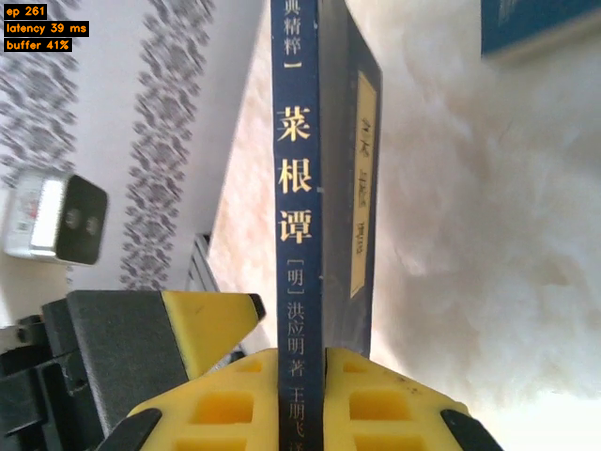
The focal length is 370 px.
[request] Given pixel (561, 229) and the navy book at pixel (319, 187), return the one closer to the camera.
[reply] the navy book at pixel (319, 187)
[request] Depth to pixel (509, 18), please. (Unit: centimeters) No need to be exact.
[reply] 15 centimetres
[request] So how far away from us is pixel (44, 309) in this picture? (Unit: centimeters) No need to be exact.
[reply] 14 centimetres
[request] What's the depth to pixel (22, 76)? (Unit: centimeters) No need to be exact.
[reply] 37 centimetres
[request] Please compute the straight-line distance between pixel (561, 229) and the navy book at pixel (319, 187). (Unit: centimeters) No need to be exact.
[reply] 13 centimetres
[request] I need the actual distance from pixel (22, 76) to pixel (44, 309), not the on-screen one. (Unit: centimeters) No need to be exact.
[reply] 36 centimetres
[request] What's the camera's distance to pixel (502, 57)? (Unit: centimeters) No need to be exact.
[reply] 17 centimetres
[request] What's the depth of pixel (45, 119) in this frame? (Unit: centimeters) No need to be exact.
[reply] 40 centimetres
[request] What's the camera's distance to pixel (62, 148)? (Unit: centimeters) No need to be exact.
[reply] 42 centimetres
